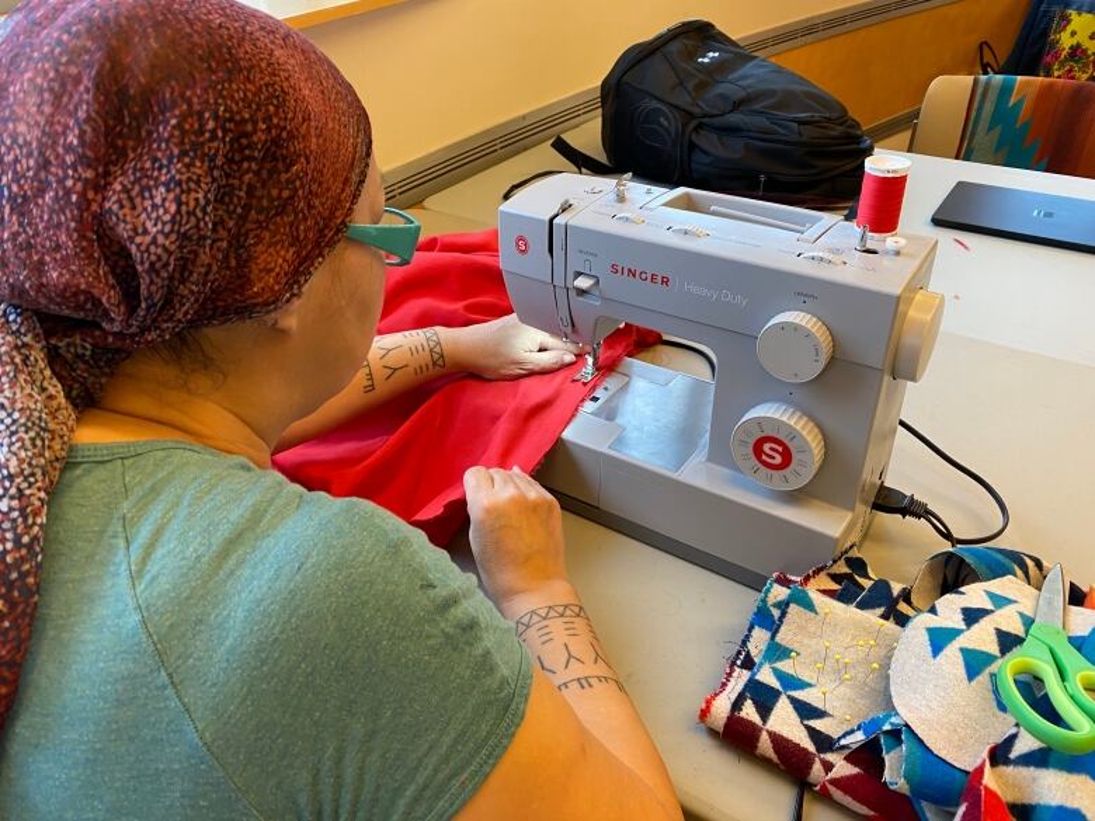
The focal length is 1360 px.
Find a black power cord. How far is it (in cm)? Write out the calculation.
Location: (921, 507)
Endpoints: (883, 484), (1007, 528)
Size in the image = √((1007 − 883)² + (528 − 484)²) = 132 px
True size ≈ 11.2 cm
Distance = focal length × true size ÷ size in the image = 1360 × 11.2 ÷ 132 = 115.4 cm
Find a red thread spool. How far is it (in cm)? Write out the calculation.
Location: (882, 194)
Endpoints: (875, 236), (890, 155)
Size in the image = √((890 − 875)² + (236 − 155)²) = 82 px
True size ≈ 6.4 cm
Distance = focal length × true size ÷ size in the image = 1360 × 6.4 ÷ 82 = 106.1 cm
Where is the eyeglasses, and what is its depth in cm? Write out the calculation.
Location: (389, 236)
Endpoints: (346, 230), (417, 239)
Size in the image = √((417 − 346)² + (239 − 230)²) = 72 px
True size ≈ 5.0 cm
Distance = focal length × true size ÷ size in the image = 1360 × 5.0 ÷ 72 = 94.4 cm
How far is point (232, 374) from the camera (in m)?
0.922
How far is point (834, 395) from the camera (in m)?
1.069
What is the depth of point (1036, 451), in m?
1.258
